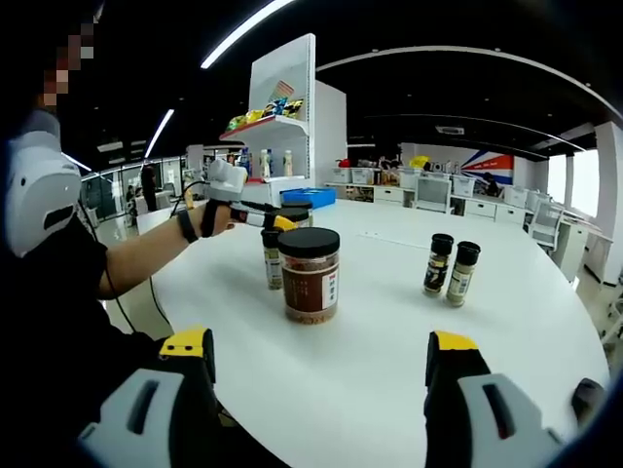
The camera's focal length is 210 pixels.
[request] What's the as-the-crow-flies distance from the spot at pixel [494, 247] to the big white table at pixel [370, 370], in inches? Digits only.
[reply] 24.7
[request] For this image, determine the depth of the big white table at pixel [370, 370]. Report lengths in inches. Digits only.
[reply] 7.6
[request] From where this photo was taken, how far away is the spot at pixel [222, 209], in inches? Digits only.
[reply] 13.9
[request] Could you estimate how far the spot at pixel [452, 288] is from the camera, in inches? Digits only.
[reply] 11.2
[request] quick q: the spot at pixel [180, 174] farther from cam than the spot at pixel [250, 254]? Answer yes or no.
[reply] Yes.
